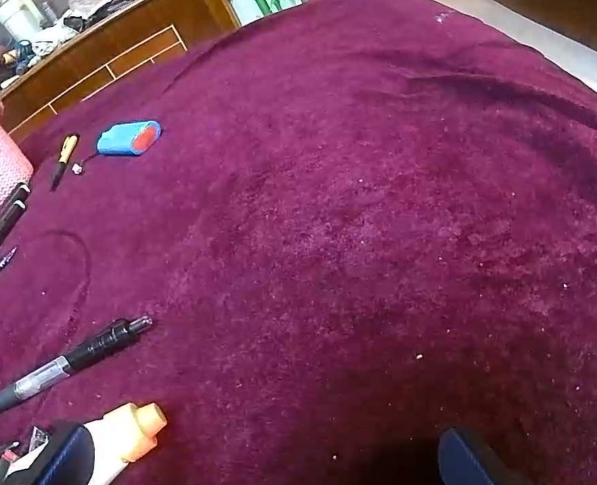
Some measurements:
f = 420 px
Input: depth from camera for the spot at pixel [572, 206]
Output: 5.9 in
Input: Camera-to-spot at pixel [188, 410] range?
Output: 5.7 in
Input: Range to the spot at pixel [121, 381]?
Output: 6.6 in
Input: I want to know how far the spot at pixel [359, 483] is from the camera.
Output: 4.3 in
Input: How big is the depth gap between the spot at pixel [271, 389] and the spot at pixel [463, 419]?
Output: 1.2 in
